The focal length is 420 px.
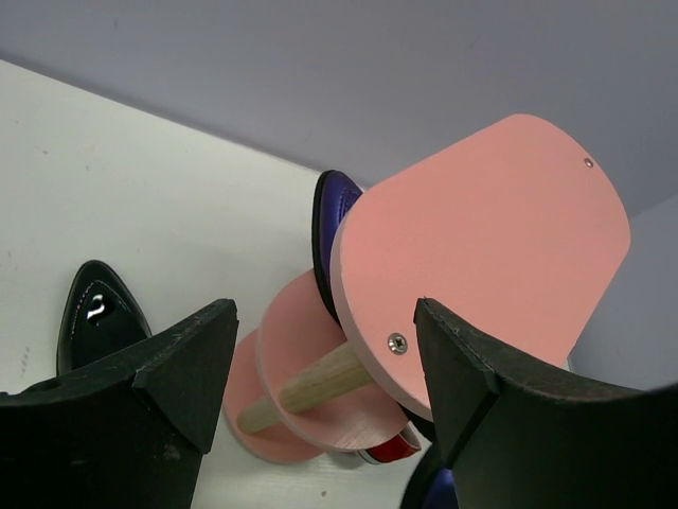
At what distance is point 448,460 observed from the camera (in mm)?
110

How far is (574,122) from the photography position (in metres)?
0.652

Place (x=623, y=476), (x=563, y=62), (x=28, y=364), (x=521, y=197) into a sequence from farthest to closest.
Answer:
(x=563, y=62) → (x=28, y=364) → (x=521, y=197) → (x=623, y=476)

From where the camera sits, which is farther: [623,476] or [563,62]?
[563,62]

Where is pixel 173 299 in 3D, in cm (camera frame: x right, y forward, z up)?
(-22.1, 54.1, -5.1)

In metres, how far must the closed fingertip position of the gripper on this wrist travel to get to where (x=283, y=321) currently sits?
0.248

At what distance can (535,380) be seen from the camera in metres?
0.075

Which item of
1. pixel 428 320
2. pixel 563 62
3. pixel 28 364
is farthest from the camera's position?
pixel 563 62

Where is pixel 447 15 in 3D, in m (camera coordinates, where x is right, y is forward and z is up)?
(0.131, 0.510, 0.304)

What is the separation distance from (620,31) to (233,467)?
72.4 cm

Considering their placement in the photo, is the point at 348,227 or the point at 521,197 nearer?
the point at 348,227

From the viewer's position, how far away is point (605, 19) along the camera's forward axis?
51.2cm

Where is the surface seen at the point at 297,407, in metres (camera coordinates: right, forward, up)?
(-0.037, 0.341, -0.121)

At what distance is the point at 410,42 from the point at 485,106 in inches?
6.50

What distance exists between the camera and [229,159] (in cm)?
68.1

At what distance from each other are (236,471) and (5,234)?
15.43 inches

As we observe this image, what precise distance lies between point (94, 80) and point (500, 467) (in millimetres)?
725

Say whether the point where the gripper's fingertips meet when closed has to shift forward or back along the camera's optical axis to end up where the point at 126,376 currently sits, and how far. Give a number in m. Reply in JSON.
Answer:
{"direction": "back", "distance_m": 0.071}

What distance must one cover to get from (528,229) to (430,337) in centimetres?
24.8

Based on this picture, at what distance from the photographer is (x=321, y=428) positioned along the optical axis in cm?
36.1

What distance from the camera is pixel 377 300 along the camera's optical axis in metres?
0.241

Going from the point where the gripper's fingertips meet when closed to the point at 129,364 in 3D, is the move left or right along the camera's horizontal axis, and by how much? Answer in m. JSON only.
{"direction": "left", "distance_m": 0.039}

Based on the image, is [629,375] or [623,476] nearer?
[623,476]

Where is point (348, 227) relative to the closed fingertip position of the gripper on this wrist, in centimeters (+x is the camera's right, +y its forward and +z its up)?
(1.0, 10.7, 3.7)

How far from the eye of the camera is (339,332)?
16.14 inches

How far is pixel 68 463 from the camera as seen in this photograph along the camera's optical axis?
0.060m

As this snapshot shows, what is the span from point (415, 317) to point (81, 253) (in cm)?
46.4
